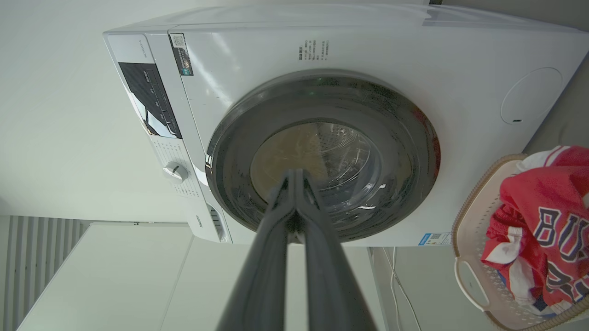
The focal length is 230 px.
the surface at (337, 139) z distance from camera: 50.6 centimetres
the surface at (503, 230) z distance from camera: 43.7 centimetres
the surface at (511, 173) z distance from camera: 41.4 centimetres
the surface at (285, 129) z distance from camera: 42.8 centimetres
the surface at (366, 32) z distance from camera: 33.9 centimetres
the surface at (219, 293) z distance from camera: 114.9 centimetres
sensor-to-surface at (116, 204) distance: 141.8 centimetres
